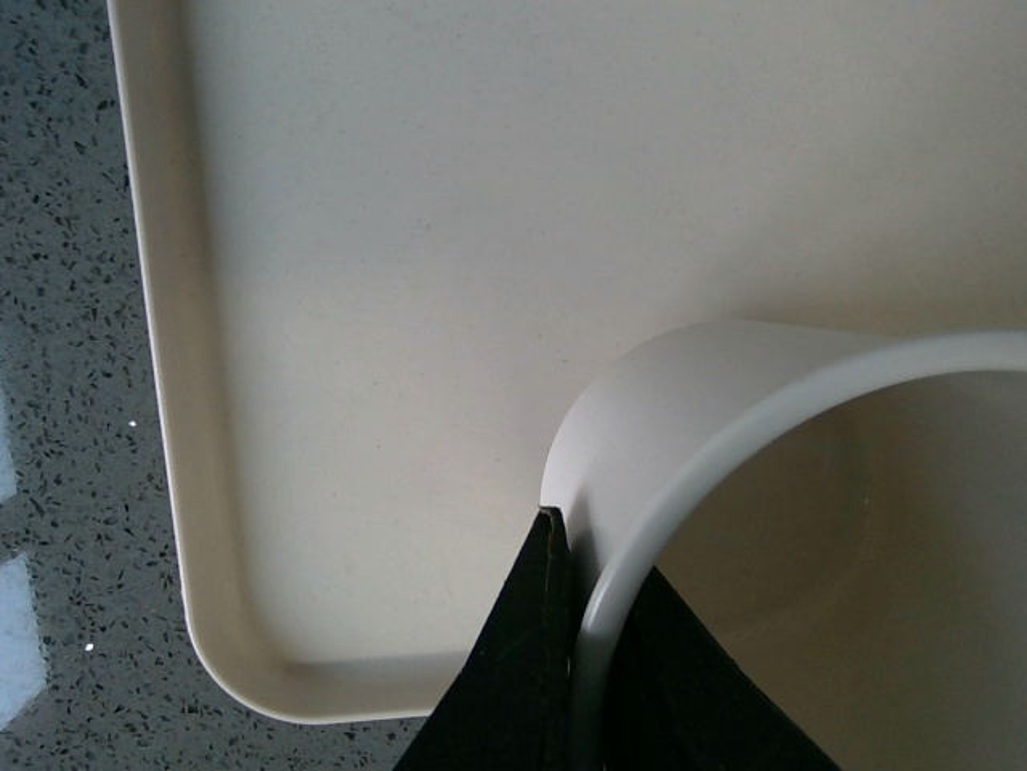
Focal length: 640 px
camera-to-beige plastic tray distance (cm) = 17.1
